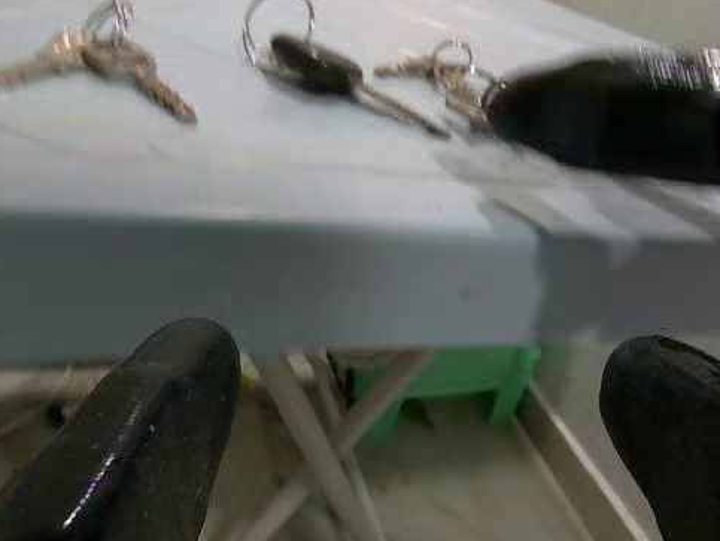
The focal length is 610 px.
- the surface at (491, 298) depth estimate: 0.176 metres
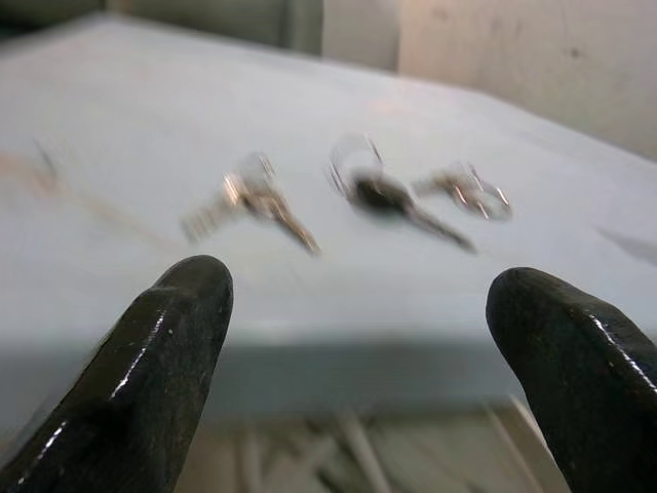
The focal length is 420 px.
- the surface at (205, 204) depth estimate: 0.211 metres
